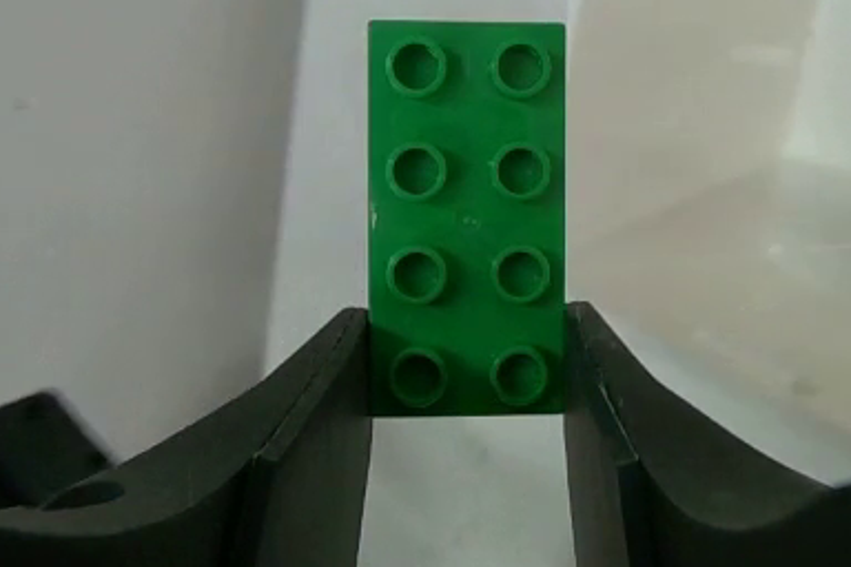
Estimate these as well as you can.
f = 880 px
the green brick grip opening ... 1.2 in.
the green brick distance from viewpoint ... 5.5 in.
the green brick long side ... 2.4 in.
